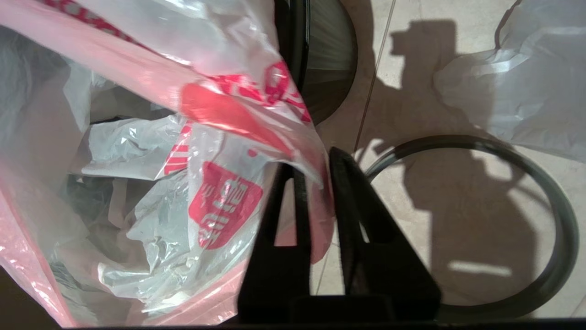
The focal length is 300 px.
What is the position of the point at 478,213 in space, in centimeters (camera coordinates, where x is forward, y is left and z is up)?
(35.0, -22.1, -5.4)

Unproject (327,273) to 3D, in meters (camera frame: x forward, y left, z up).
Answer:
(0.466, -0.055, -0.166)

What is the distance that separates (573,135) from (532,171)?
115 mm

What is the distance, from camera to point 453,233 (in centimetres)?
36.9

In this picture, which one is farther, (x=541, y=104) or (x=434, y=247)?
(x=434, y=247)

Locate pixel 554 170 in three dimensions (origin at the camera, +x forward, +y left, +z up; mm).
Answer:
(307, -275, -3)

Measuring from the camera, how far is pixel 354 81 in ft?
1.206

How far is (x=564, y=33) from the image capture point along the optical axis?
21.6 centimetres

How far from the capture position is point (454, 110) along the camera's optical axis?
13.05 inches

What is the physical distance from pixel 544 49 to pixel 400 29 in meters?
0.140

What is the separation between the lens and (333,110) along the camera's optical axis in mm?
382

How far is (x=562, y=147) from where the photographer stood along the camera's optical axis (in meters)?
0.228

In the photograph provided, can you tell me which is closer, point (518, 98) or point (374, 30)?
point (518, 98)

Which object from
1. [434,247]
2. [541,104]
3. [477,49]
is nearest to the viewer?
[541,104]

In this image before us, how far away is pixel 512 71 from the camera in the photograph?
10.13 inches

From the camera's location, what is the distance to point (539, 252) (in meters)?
0.335

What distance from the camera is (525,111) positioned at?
24.3 cm

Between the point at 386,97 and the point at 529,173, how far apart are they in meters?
0.175

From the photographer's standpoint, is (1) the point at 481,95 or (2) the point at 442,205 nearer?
(1) the point at 481,95

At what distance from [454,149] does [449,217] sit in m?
0.086

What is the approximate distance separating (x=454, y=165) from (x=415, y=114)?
0.076 m

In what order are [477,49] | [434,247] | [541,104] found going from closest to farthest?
[541,104], [477,49], [434,247]

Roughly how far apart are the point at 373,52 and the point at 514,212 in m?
0.245
